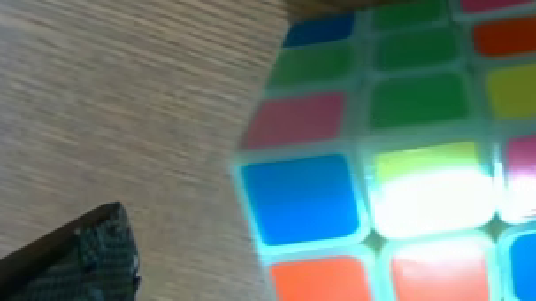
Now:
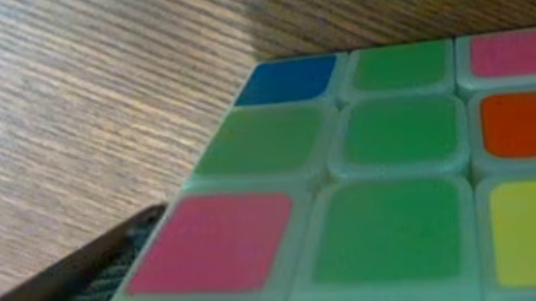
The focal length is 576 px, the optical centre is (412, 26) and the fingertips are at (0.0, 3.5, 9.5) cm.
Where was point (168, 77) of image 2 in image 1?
[216, 41]
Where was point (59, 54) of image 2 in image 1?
[124, 28]
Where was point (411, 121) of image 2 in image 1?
[423, 42]
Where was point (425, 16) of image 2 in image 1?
out of view
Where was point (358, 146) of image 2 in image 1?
[385, 60]
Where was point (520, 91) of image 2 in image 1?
[500, 19]
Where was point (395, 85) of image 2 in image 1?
[406, 24]
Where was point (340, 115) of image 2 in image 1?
[367, 46]
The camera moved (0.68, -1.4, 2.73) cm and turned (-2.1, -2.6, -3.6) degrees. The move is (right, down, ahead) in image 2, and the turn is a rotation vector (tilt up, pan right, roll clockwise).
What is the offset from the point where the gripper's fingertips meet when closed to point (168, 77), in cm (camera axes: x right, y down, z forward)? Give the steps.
Match in image 1: (216, 41)
Lens distortion: small
Without the rotation = (216, 41) rotated by (2.1, 2.6, 3.6) degrees = (245, 8)
Shift in x = 245 - 168 = 77 px
Pixels from centre = 245 - 412 = -167 px
Depth = (focal length * move right - pixels from centre * move ahead) / shift = (576 * 0.68 - (-167) * 2.73) / 77 = (391.68 - (-455.91)) / 77 = 847.59 / 77 = 11.0 cm
Right of the camera = (x - centre x) * depth / focal length = (168 - 412) * 11.0 / 576 = -4.7 cm
Down from the camera = (y - centre y) * depth / focal length = (77 - 26) * 11.0 / 576 = 1.0 cm
From the fingertips = (right, down, depth) - fingertips = (-4.7, 1.0, 11.0) - (0.0, 3.5, 9.5) = (-4.7, -2.5, 1.5) cm
Would closing now pinch that exact spot? no
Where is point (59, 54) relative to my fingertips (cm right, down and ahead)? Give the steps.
Match in image 1: (124, 28)
Lens distortion: small
Without the rotation = (124, 28) rotated by (2.1, 2.6, 3.6) degrees = (157, -10)
Shift in x = 157 - 59 = 98 px
Pixels from centre = 157 - 412 = -255 px
Depth = (focal length * move right - pixels from centre * move ahead) / shift = (576 * 0.68 - (-255) * 2.73) / 98 = (391.68 - (-696.15)) / 98 = 1087.83 / 98 = 11.1 cm
Right of the camera = (x - centre x) * depth / focal length = (59 - 412) * 11.1 / 576 = -6.8 cm
Down from the camera = (y - centre y) * depth / focal length = (54 - 26) * 11.1 / 576 = 0.5 cm
From the fingertips = (right, down, depth) - fingertips = (-6.8, 0.5, 11.1) - (0.0, 3.5, 9.5) = (-6.8, -3.0, 1.6) cm
Would closing now pinch that exact spot? no
